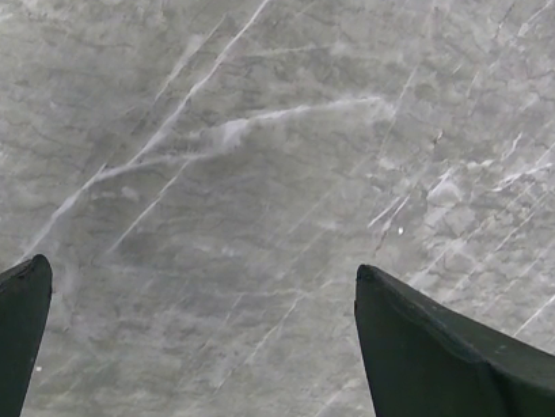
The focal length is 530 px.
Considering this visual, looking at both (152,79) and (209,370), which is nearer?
(152,79)

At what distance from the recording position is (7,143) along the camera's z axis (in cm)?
21.2

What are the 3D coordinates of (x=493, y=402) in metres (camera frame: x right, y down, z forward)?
(0.030, 0.027, 0.076)

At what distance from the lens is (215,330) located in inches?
11.14

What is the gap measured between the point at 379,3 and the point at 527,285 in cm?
22.2

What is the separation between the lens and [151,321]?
0.871 feet

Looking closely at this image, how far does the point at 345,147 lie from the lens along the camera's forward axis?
0.281m

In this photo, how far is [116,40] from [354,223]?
0.517 feet

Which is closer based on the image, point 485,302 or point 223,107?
point 223,107

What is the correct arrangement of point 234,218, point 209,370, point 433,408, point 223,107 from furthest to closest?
point 209,370 > point 234,218 > point 223,107 > point 433,408

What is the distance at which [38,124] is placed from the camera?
0.704ft

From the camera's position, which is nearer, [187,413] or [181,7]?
[181,7]

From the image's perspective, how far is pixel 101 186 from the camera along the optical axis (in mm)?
234

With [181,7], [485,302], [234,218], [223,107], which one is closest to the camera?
[181,7]

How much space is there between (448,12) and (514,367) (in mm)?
241

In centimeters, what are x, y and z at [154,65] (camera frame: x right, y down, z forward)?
(-5.4, -6.2, 22.7)

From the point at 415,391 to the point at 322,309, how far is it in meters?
0.204

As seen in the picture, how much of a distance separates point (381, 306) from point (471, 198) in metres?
0.223

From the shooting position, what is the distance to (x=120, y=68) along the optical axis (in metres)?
0.222

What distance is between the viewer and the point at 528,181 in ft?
1.124

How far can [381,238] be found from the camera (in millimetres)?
310

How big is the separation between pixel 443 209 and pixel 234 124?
0.142m

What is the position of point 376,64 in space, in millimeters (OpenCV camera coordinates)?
(49, -72, 273)
